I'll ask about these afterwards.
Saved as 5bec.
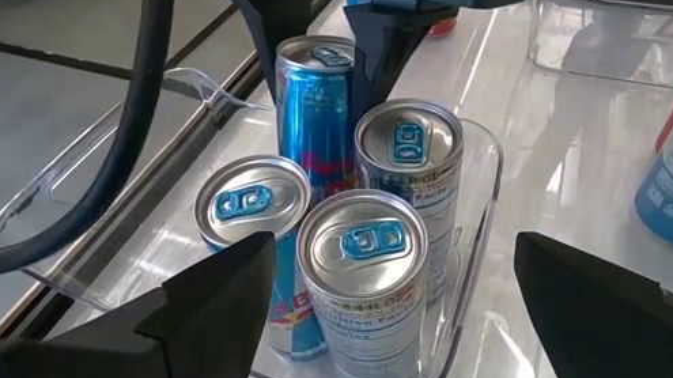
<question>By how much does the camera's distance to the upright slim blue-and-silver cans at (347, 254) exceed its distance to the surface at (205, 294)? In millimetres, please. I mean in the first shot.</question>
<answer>101 mm</answer>
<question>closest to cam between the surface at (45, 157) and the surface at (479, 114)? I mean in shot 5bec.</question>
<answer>the surface at (479, 114)</answer>
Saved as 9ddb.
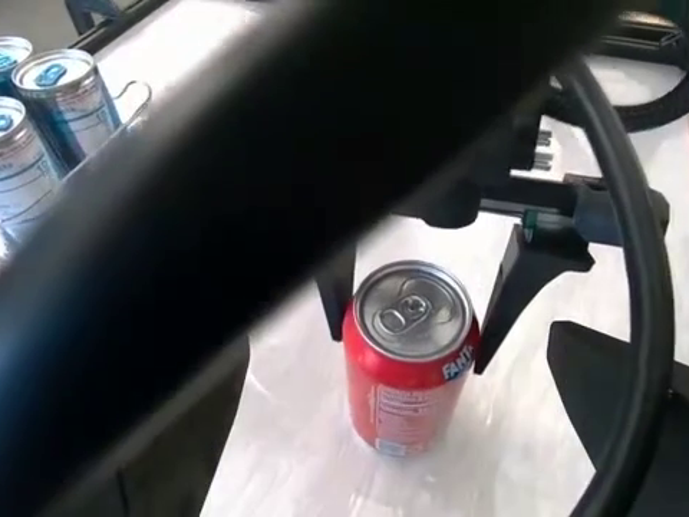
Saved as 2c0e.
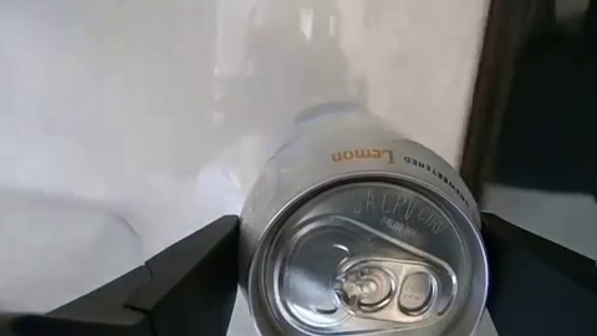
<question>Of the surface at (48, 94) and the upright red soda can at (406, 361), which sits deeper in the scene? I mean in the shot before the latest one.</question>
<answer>the surface at (48, 94)</answer>
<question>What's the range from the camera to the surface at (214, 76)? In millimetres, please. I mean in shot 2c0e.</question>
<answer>232 mm</answer>
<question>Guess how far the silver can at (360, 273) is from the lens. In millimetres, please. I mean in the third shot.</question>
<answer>88 mm</answer>
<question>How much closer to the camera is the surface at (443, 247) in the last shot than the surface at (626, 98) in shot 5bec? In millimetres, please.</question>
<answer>318 mm</answer>
